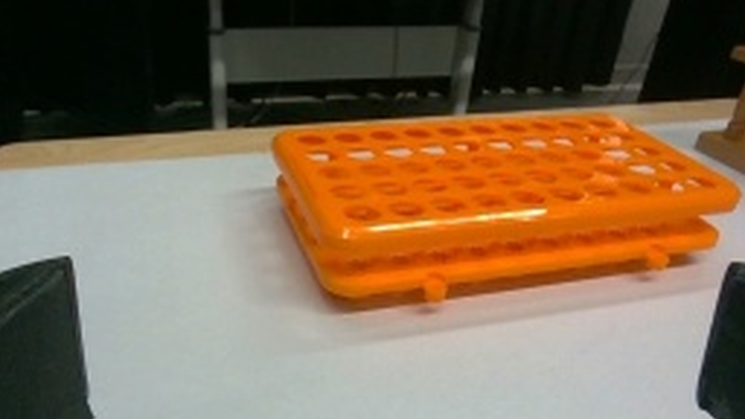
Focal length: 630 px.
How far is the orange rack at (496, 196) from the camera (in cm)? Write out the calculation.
Physical size ≈ 24.8 cm
Edge pixels: (290, 219), (737, 194)
Size in pixels = √((737 - 290)² + (219 - 194)²) = 448 px
Distance from the camera = focal length × physical size / size in pixels = 630 × 24.8 / 448 = 34.9 cm
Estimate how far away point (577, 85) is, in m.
2.67
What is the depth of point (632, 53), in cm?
268.9
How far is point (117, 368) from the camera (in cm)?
27.2
